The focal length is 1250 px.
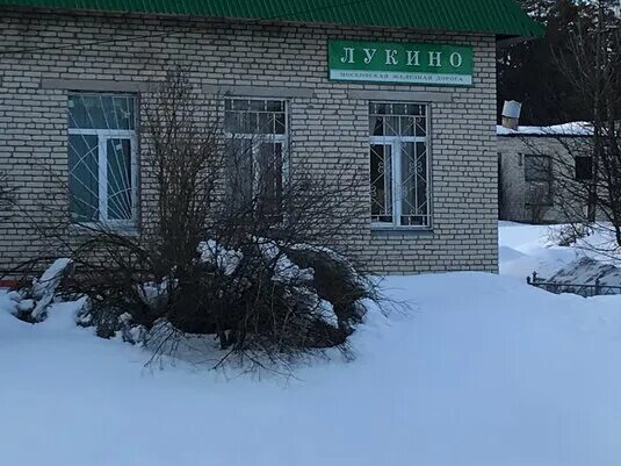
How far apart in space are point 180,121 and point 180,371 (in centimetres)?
290

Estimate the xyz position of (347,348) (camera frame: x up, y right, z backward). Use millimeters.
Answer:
(-1117, 362, -12162)

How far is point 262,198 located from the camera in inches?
481

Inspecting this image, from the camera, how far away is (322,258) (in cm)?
1234

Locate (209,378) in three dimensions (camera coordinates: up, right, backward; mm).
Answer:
(-1300, -904, -11261)

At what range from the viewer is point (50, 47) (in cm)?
1536

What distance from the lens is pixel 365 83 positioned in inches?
662

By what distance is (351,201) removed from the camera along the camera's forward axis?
15.6 m

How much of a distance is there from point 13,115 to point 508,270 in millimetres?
14895

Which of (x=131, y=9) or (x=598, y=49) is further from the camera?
(x=598, y=49)

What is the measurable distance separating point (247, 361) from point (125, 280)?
153 cm

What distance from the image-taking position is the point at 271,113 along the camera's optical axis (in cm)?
1647

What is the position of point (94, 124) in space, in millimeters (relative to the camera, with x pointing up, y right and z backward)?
(1354, -2704, -15768)

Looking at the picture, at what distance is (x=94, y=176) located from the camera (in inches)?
619

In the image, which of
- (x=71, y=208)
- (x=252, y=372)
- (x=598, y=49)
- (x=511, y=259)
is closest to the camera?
(x=252, y=372)

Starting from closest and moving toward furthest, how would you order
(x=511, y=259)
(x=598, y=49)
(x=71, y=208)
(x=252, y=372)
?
(x=252, y=372) < (x=71, y=208) < (x=511, y=259) < (x=598, y=49)

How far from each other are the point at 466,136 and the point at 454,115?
1.09 ft

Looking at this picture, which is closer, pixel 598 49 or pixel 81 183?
pixel 81 183

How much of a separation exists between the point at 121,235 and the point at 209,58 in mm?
4220

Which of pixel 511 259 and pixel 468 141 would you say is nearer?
pixel 468 141

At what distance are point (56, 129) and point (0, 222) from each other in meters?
1.37

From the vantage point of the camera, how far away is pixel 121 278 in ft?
39.9

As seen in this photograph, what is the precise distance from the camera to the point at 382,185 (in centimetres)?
1717
